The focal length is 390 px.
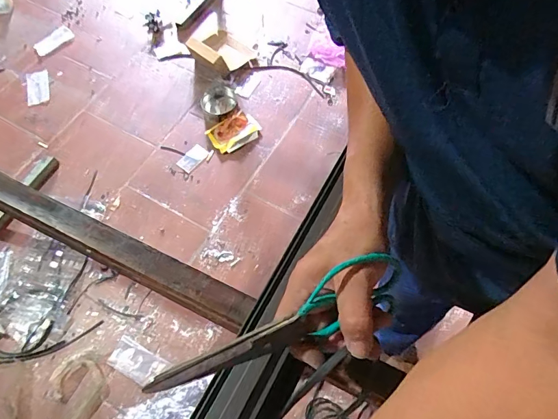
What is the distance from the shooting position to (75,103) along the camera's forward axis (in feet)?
5.482

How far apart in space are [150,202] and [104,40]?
94.1 cm

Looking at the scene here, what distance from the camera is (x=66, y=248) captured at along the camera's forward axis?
51.60 inches

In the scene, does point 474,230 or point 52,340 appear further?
point 52,340

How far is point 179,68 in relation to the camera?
1748 millimetres

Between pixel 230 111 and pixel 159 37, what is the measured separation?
0.615 m

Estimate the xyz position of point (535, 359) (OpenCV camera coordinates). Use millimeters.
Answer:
(130, 76, 203)

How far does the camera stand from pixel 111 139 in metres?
1.594

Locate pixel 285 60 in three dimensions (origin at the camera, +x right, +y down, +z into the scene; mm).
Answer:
(27, -663, 1750)

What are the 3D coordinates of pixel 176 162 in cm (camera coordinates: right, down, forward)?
(-39.6, -18.1, 150.6)

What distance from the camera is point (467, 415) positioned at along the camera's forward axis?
0.214 meters

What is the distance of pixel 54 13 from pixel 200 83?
0.956 metres

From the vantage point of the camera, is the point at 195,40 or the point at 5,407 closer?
the point at 5,407

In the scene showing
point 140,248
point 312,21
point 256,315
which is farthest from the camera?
point 312,21

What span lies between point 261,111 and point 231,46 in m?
0.397

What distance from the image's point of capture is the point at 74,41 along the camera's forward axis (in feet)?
6.015

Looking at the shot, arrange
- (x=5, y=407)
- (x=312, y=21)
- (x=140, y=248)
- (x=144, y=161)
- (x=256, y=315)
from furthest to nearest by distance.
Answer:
(x=312, y=21) → (x=144, y=161) → (x=5, y=407) → (x=140, y=248) → (x=256, y=315)

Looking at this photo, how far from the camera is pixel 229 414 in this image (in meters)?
0.326

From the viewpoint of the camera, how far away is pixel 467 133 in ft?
0.920

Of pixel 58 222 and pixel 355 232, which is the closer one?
pixel 355 232

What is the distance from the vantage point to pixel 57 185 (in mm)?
1433

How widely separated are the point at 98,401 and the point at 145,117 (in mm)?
1074

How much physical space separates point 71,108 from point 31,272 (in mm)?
741
